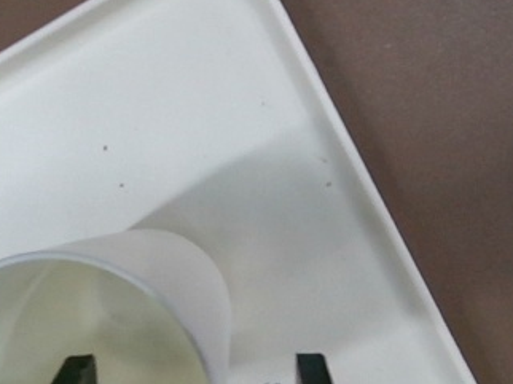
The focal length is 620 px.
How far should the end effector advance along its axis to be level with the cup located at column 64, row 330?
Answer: 1.9 inches
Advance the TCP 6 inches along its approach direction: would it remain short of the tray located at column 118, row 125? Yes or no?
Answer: no
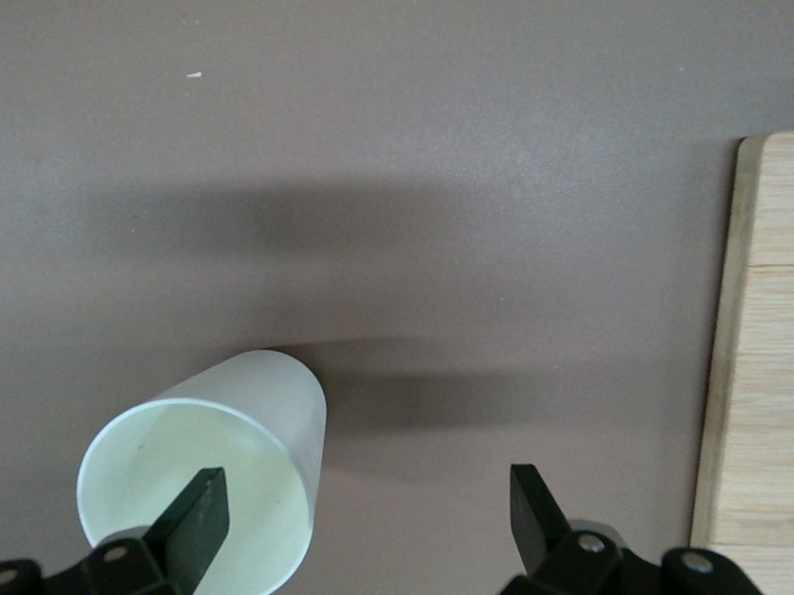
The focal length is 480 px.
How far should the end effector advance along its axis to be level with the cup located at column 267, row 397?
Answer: 0.2 inches
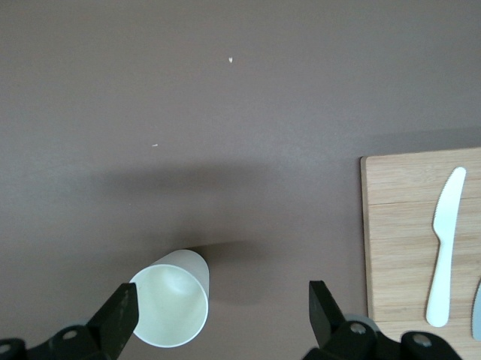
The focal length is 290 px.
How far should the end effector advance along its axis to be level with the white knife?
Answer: 5.4 inches
